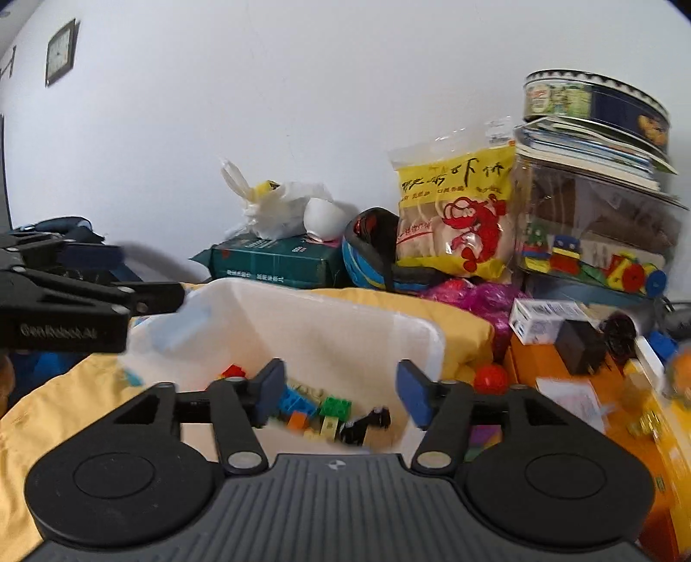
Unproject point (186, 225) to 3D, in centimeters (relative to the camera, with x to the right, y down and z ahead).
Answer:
(-46.6, -19.3, 87.4)

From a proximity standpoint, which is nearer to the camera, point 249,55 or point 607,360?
point 607,360

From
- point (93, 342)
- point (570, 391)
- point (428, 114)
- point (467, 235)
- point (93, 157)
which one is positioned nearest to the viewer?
point (93, 342)

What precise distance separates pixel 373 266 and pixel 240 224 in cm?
31.5

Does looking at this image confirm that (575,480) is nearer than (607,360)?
Yes

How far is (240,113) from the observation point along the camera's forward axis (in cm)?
68.4

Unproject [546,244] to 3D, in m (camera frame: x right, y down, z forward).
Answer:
(0.318, -0.072, 0.425)

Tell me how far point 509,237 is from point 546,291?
0.111 m

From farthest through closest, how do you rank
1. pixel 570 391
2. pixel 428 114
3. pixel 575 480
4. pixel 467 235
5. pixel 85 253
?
pixel 428 114, pixel 467 235, pixel 570 391, pixel 85 253, pixel 575 480

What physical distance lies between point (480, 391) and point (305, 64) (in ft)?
2.331

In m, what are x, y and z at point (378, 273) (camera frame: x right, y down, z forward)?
(0.063, -0.030, 0.553)

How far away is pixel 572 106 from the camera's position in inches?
11.00

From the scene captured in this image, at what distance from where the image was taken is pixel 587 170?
294 mm

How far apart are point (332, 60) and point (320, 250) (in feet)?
1.393

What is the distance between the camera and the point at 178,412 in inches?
3.04

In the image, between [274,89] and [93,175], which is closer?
[274,89]

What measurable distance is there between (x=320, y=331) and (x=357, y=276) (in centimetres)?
25.4

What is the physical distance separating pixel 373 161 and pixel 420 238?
0.228m

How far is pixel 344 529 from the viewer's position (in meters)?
0.038

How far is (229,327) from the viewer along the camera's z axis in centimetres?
38.2

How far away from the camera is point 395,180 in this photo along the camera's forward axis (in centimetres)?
66.6

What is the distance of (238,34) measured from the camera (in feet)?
1.910

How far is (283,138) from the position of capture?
69.2cm
